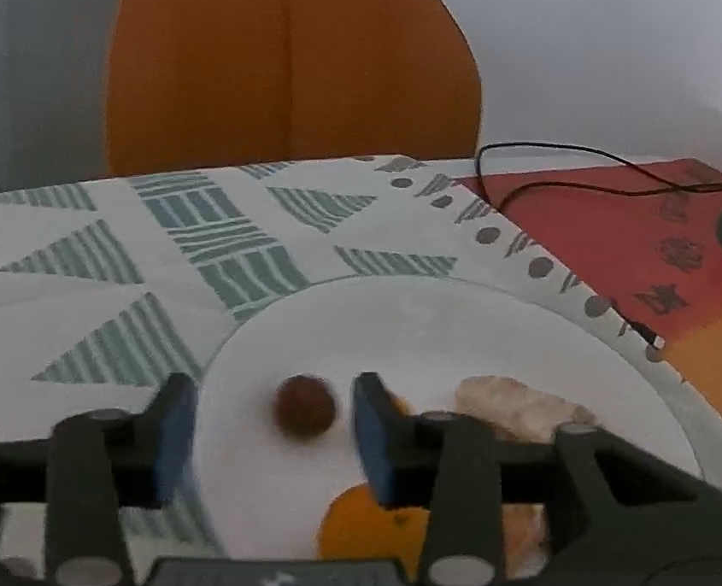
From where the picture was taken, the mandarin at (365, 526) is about 8 inches away.
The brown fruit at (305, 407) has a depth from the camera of 10 inches.
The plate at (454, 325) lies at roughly 12 inches from the camera.
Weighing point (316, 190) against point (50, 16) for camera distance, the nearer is point (316, 190).
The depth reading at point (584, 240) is 19 inches.
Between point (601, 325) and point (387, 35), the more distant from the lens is point (387, 35).
